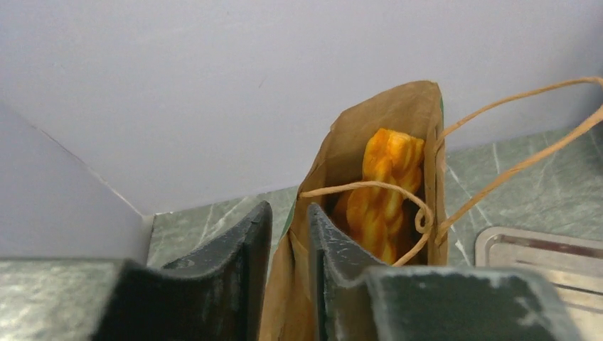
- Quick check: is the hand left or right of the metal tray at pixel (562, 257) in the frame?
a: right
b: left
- b
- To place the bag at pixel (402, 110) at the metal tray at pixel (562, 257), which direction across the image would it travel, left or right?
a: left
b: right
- b
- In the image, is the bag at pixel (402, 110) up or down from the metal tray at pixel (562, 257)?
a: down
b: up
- b
